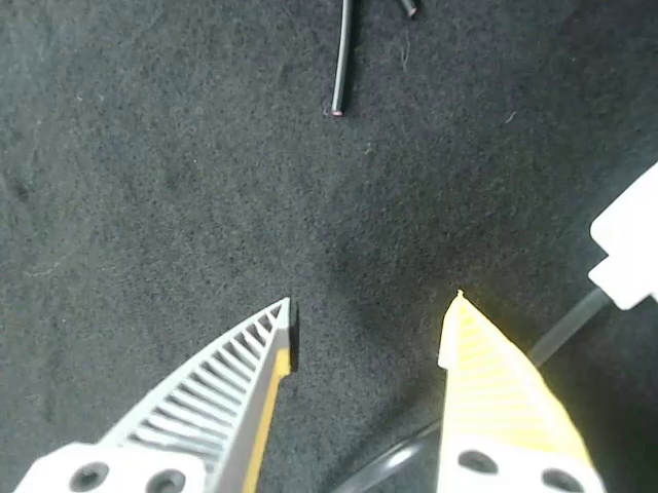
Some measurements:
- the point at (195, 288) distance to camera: 15.4 cm
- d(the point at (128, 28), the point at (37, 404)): 14.0 cm
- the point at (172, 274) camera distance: 15.6 cm
